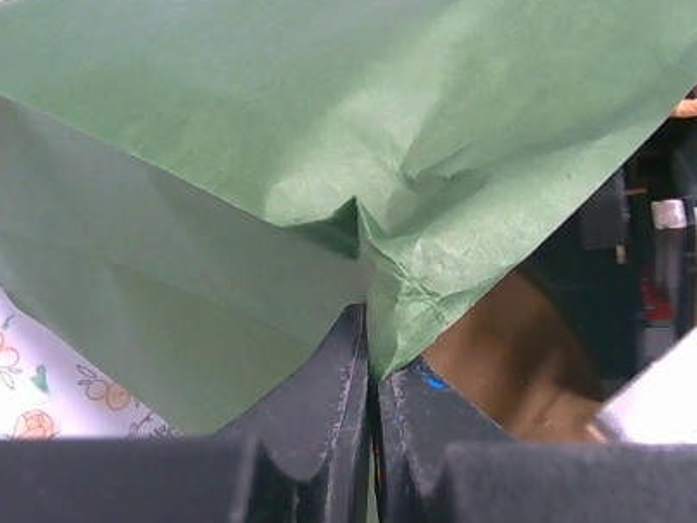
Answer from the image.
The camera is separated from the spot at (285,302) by 144 mm.
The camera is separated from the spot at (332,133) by 142 mm.
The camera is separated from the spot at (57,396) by 316 mm.
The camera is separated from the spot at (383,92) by 148 mm.
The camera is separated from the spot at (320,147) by 140 mm.
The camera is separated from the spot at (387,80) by 151 mm.
